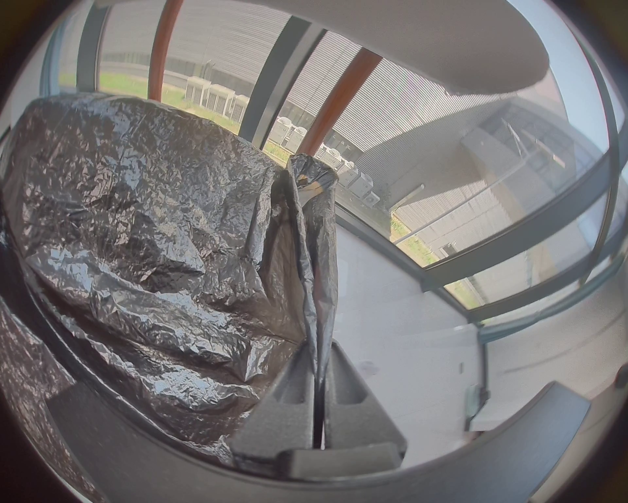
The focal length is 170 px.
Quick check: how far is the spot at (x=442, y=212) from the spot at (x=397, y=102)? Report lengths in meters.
0.640 m
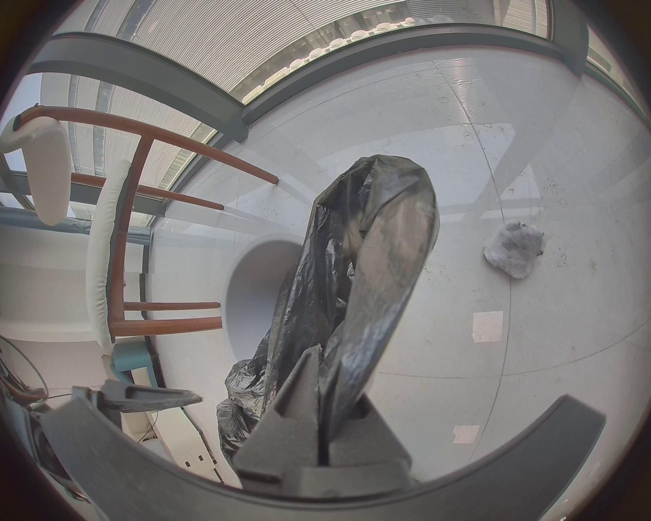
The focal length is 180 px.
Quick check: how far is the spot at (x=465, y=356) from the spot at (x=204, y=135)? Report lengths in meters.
1.399 m
